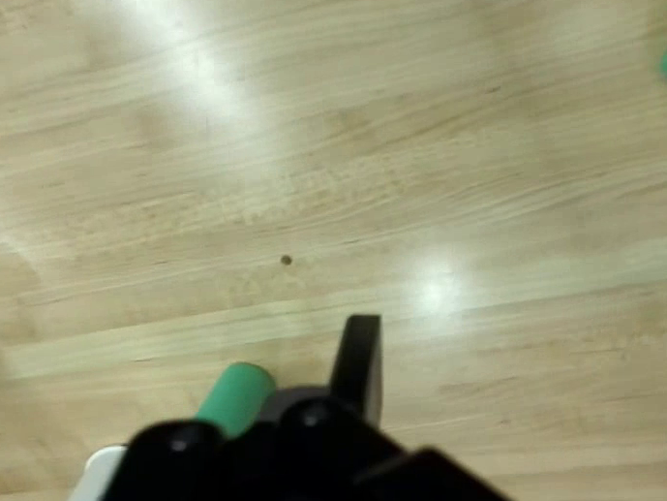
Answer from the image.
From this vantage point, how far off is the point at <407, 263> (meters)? The depth is 0.411 m.
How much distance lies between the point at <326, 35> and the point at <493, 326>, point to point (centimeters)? 18.8 cm or so.
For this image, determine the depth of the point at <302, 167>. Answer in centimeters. It's about 40.2 cm away.
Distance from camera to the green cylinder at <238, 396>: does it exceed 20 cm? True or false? true
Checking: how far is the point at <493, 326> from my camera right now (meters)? Depth: 0.414 m.
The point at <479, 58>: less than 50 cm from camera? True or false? true
